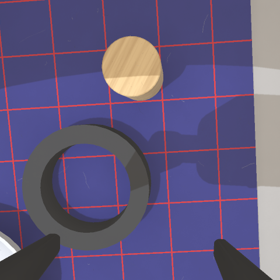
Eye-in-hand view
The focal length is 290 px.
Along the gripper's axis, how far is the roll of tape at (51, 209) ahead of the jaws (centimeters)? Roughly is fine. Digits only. 9
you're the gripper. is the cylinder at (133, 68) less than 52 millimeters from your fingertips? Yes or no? No.
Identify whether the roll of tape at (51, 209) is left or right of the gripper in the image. left
